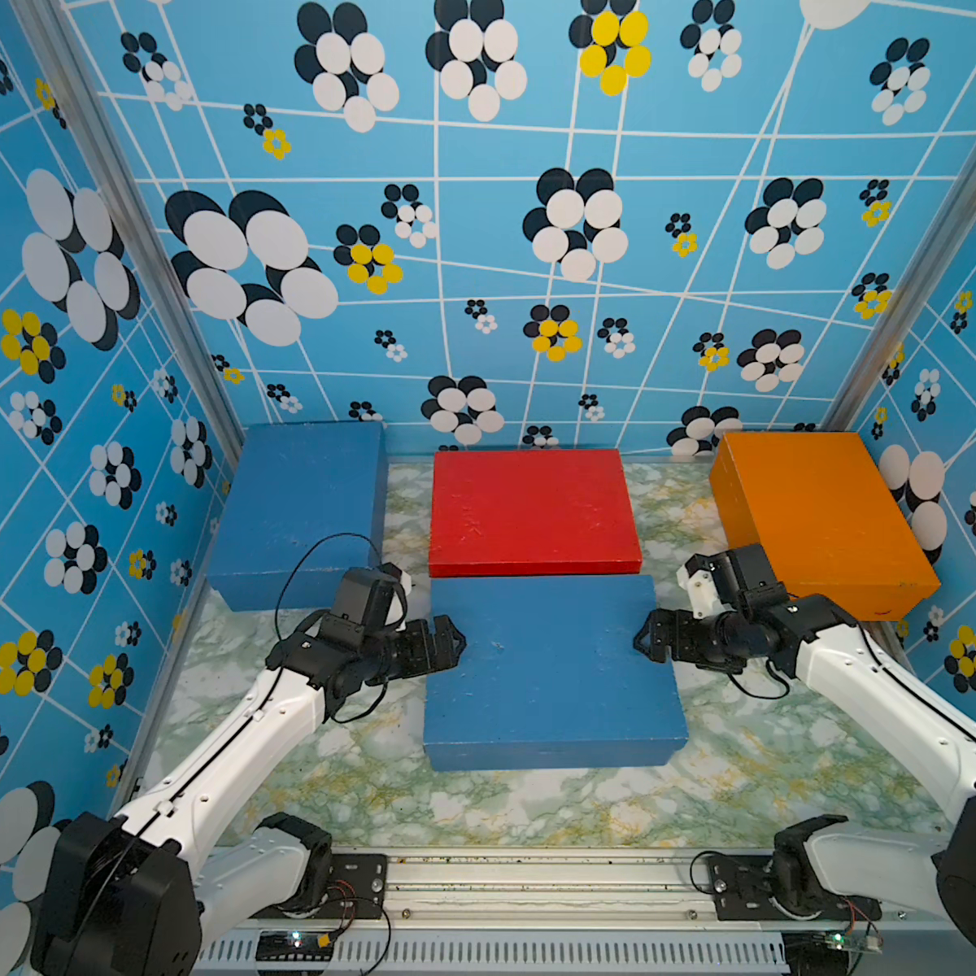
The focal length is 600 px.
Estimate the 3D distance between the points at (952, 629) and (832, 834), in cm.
45.7
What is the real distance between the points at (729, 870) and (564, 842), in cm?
20.9
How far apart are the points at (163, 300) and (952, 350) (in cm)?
121.4
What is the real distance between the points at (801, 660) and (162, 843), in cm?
55.7
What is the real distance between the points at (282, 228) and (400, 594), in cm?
60.7
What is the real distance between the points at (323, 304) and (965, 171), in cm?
96.5
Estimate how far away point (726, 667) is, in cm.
76.0
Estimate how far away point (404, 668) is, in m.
0.73
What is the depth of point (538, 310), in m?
1.02
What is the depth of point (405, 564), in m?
1.07
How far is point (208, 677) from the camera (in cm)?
93.3
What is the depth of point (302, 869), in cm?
64.1
